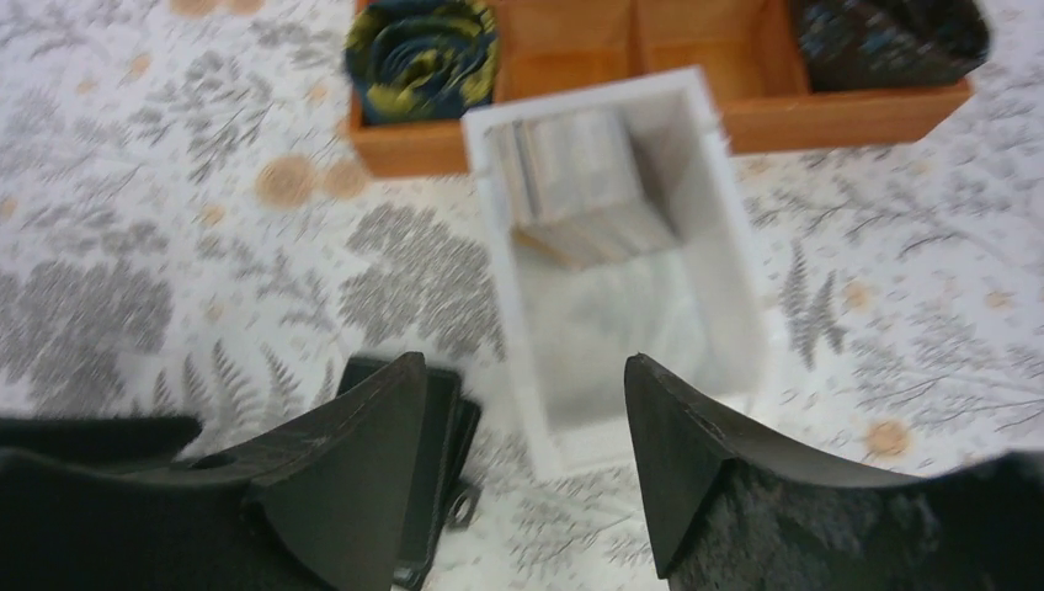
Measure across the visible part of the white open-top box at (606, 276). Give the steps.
Real size ≈ 11.6 cm
Edges: (496, 298), (752, 247)
Size in the image = √((752 - 496)² + (298 - 247)²) = 261 px
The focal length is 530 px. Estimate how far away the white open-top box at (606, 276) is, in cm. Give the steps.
Distance from the camera = focal length · real size / size in the image = 530 · 11.6 / 261 = 23.6 cm
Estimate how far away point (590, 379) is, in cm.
30.1
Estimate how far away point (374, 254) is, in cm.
33.0
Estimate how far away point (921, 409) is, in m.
0.29
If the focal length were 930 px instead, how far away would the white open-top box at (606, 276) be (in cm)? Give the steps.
Distance from the camera = focal length · real size / size in the image = 930 · 11.6 / 261 = 41.3 cm
